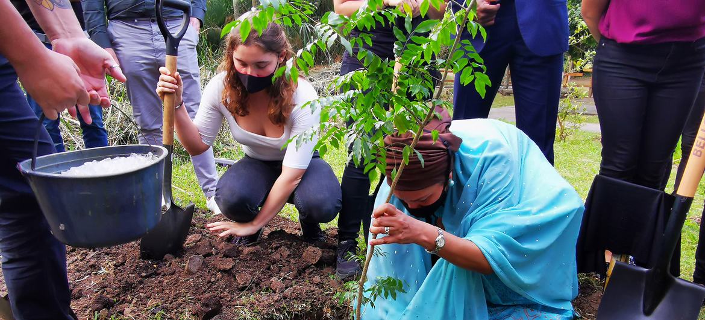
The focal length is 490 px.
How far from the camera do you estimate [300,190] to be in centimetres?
249

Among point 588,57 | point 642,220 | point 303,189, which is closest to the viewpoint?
point 642,220

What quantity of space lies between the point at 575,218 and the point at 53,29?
1.92m

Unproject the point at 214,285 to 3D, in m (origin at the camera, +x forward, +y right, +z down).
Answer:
(2.23, -0.63, 0.57)

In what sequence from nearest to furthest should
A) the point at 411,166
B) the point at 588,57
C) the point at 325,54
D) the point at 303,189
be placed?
the point at 411,166, the point at 303,189, the point at 588,57, the point at 325,54

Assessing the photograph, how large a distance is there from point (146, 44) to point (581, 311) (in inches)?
116

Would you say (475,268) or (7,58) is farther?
(475,268)

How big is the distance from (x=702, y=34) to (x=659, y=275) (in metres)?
1.01

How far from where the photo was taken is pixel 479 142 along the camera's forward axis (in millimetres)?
1785

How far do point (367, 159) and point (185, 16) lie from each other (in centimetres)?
132

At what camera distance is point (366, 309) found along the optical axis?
2.04 m

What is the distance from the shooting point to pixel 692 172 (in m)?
1.82

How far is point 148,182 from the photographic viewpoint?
1.52 metres

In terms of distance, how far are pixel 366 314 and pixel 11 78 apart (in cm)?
153

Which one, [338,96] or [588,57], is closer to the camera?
[338,96]

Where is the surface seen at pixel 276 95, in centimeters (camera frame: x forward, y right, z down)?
(239, -37, -32)

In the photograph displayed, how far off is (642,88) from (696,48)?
265 mm

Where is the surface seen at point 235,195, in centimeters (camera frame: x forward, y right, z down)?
(240, -57, 17)

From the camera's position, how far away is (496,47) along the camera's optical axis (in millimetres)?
2383

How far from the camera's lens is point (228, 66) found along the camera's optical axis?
234cm

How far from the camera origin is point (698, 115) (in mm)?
2738

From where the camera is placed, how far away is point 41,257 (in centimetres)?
167
